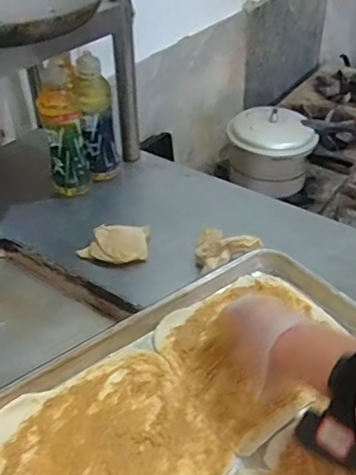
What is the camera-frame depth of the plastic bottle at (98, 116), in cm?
94.7
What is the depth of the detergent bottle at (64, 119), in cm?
92.0
